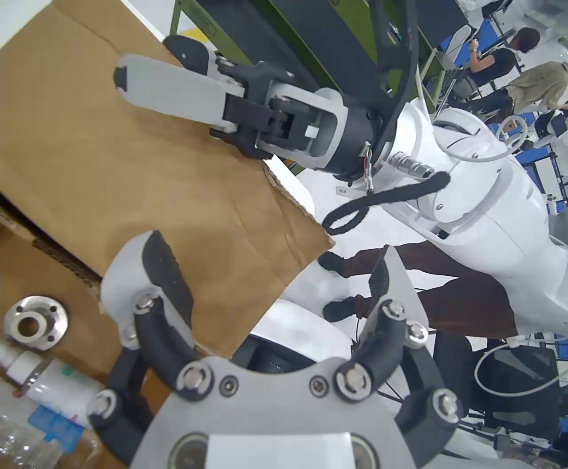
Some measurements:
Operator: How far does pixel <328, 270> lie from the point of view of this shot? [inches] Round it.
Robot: About 50 inches.
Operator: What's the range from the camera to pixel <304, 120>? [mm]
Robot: About 126 millimetres.
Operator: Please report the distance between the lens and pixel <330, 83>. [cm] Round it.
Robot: About 86 centimetres.
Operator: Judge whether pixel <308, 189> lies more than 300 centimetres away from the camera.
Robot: Nope.
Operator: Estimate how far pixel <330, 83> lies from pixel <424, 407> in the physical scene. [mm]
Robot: About 1064 millimetres.
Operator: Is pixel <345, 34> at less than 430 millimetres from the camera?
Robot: Nope.
